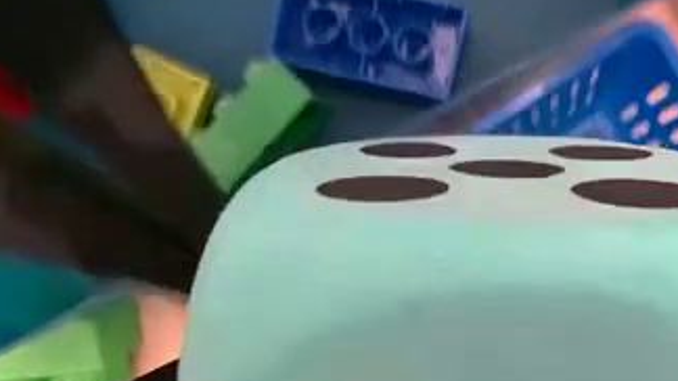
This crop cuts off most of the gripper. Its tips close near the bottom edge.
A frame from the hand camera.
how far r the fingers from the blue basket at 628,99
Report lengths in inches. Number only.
5.8
